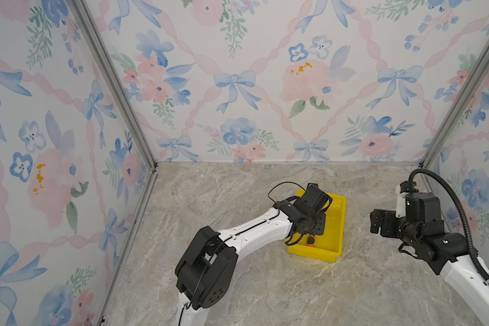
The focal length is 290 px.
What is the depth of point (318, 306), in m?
0.859
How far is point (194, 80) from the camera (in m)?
0.976
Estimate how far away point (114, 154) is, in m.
0.989
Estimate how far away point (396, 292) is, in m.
0.887
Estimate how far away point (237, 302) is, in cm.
86.8
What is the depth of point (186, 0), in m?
0.793
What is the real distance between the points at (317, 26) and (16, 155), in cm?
81.9
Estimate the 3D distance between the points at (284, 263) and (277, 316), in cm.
17.0
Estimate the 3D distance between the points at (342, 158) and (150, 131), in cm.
80.2
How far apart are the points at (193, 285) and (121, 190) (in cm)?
68.4
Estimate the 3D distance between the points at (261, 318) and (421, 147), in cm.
93.3
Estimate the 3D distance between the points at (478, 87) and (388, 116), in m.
0.285
